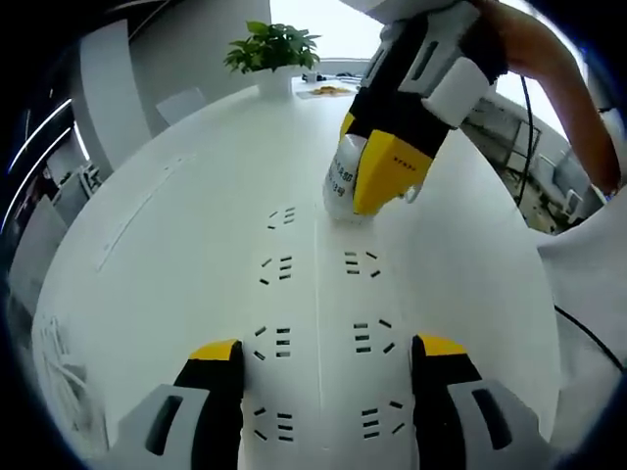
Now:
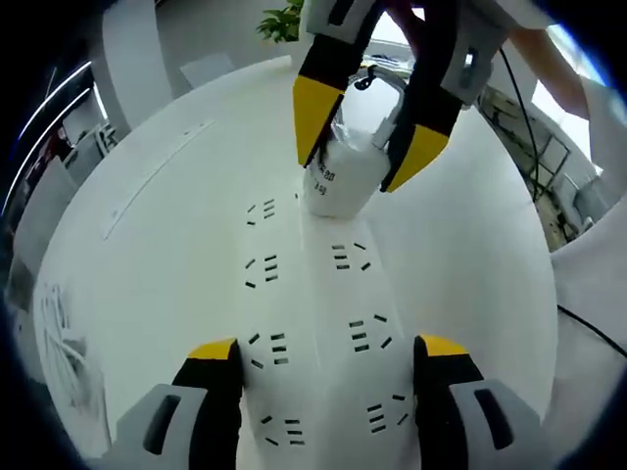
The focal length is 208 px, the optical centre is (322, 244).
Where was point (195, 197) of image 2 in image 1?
[180, 223]
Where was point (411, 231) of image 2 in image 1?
[378, 225]
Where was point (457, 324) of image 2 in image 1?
[436, 301]
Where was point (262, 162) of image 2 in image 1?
[237, 186]
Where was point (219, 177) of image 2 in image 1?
[201, 204]
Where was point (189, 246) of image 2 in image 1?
[178, 265]
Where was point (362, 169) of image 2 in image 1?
moved
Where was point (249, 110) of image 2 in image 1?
[223, 141]
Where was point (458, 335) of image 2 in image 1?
[439, 311]
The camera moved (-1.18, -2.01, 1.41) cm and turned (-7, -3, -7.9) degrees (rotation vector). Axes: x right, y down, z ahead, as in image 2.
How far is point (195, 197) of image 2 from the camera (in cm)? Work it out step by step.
In image 1: (180, 223)
Lens distortion: too large to triangulate
Depth by eye: about 19.2 cm
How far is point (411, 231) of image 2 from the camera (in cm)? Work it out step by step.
In image 1: (378, 225)
Lens distortion: too large to triangulate
Depth by eye: about 16.1 cm
